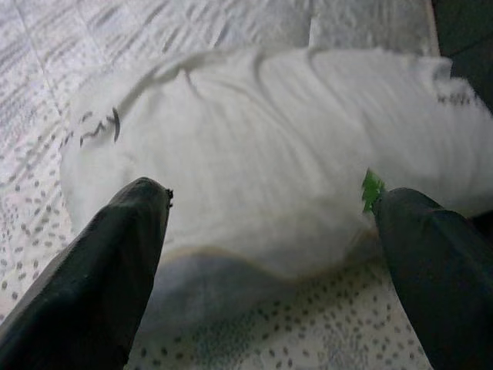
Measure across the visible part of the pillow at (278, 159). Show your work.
Physical size ~ 27.9 cm
Edge pixels: (248, 49), (310, 277)
Size in pixels = sqrt((310 - 248)**2 + (277 - 49)**2) = 236 px
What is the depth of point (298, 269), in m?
0.30
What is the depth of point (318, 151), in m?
0.31
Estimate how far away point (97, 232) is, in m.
0.07
